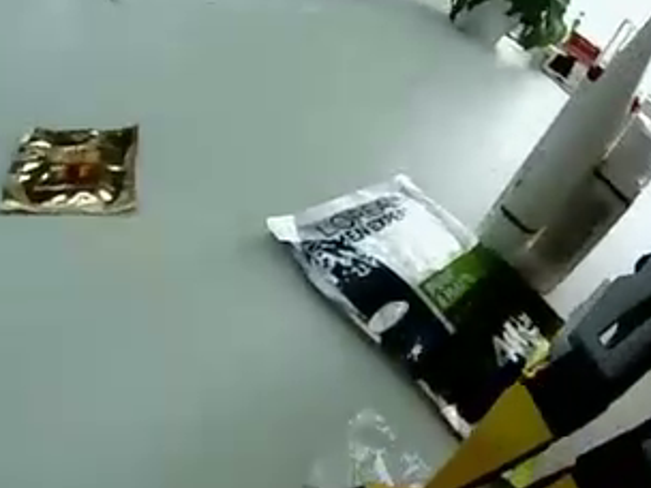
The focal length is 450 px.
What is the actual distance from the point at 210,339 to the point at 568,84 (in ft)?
4.48

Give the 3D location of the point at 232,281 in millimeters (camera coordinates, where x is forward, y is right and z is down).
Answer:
(176, -37, 14)

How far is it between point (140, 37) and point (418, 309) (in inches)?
11.61

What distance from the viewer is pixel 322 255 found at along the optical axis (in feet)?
0.67

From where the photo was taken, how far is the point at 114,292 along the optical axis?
15.2 cm

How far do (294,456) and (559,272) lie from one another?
19.2 cm

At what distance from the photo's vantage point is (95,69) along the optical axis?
0.26 m

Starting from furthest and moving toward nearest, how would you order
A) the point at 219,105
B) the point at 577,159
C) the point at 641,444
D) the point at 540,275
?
the point at 219,105 → the point at 540,275 → the point at 577,159 → the point at 641,444

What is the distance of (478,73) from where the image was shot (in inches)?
25.05

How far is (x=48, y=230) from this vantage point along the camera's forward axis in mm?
159

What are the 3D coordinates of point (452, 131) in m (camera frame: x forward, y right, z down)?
(0.389, 0.114, -0.103)

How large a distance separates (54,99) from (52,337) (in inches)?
6.33

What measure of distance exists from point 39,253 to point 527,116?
605mm

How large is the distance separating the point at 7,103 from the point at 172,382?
195 mm

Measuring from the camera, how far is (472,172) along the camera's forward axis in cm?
34.1

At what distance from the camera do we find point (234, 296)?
6.74 inches

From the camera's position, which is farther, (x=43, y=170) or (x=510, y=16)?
(x=510, y=16)

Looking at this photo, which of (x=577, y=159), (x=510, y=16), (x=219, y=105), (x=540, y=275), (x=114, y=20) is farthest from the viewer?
(x=510, y=16)

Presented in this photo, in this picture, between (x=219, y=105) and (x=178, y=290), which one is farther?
(x=219, y=105)

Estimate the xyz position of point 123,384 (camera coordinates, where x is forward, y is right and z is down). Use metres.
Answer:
(0.129, -0.065, 0.043)

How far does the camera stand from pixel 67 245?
0.16 metres

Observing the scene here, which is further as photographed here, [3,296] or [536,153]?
[536,153]

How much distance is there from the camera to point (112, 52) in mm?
281
